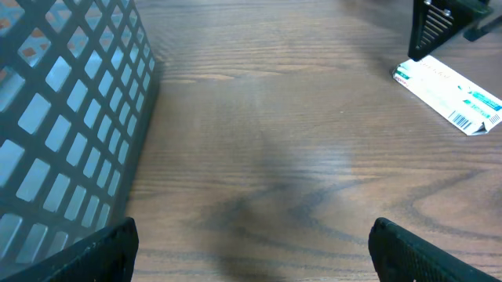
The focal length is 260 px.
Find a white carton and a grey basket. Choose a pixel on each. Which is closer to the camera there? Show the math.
White carton: pixel (463, 102), depth ≈ 31.3 cm
Grey basket: pixel (79, 85), depth ≈ 20.4 cm
Depths: 20.4 < 31.3
Answer: grey basket
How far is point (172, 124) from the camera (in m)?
0.359
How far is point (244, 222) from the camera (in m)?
0.280
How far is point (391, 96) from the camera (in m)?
0.353
